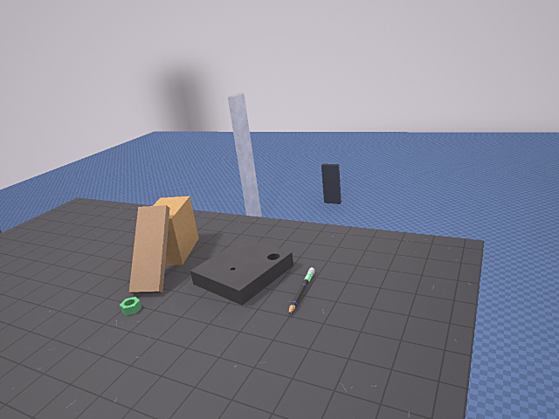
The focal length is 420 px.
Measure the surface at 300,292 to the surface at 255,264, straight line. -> 9.6 cm
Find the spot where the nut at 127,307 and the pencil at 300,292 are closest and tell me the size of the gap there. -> 23.1 cm
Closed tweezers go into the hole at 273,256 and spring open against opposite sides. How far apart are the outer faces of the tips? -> 2.1 cm
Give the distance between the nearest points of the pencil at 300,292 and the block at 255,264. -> 3.6 cm
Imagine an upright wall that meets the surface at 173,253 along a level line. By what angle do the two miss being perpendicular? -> 90°
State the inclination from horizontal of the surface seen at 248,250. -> 0°
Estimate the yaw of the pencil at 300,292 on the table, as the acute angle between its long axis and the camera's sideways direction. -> 69°
